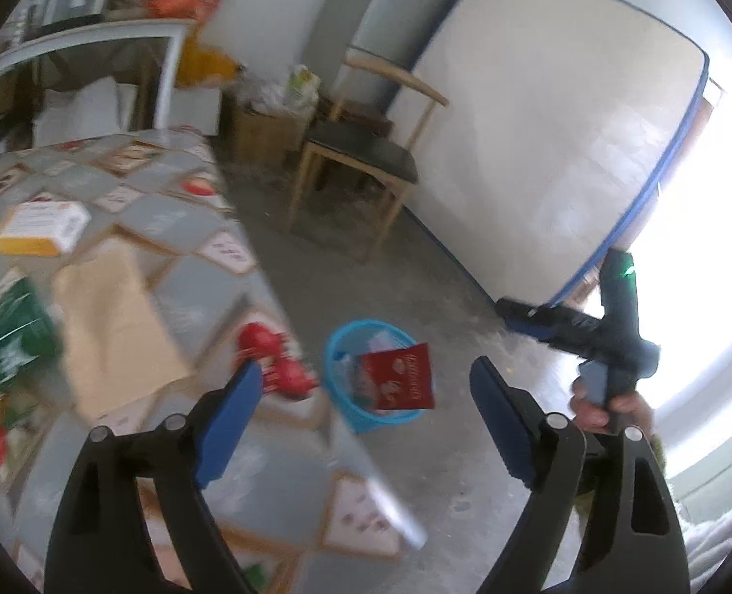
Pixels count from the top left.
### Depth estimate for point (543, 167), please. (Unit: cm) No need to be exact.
108 cm

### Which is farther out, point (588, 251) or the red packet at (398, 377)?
point (588, 251)

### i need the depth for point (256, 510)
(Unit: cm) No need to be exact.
16 cm

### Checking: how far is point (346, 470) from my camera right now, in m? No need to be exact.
0.21 m

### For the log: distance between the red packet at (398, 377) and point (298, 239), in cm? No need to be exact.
74 cm

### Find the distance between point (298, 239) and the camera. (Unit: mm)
1144 mm

